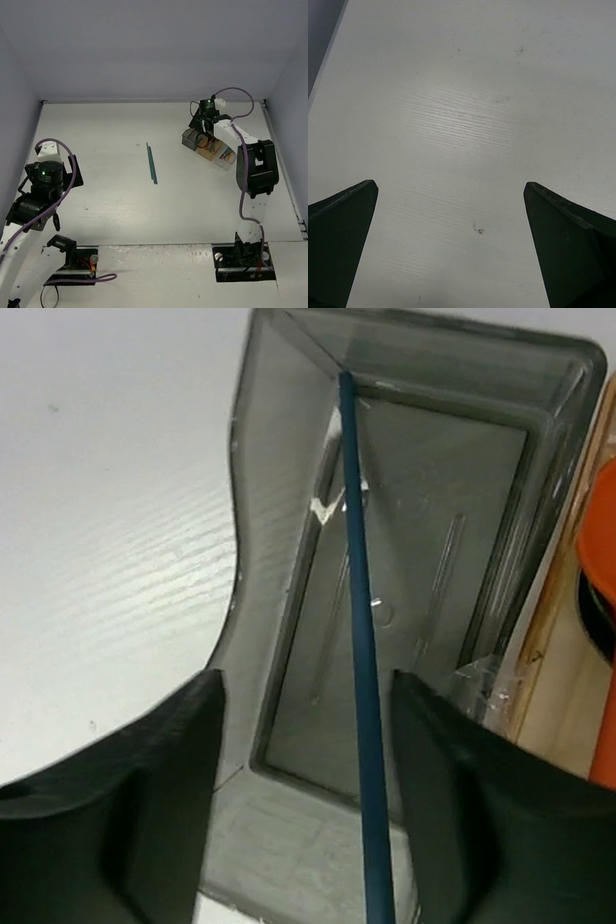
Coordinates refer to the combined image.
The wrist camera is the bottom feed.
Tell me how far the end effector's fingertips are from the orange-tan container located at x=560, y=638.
about 89 mm
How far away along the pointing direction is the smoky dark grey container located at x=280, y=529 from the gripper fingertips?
about 60 mm
